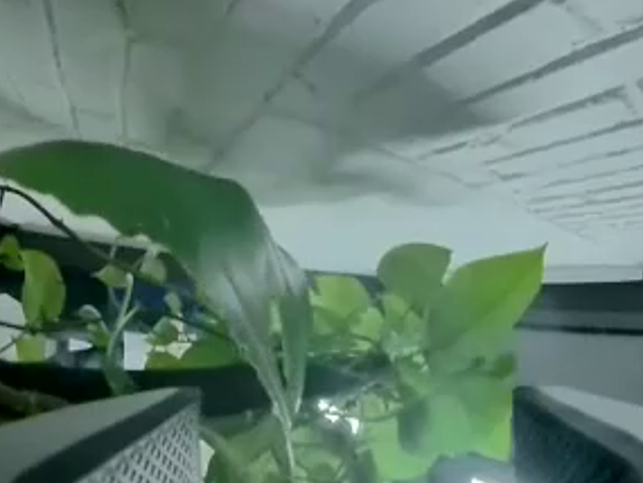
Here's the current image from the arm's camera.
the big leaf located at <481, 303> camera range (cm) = 42.8
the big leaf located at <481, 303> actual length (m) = 0.182
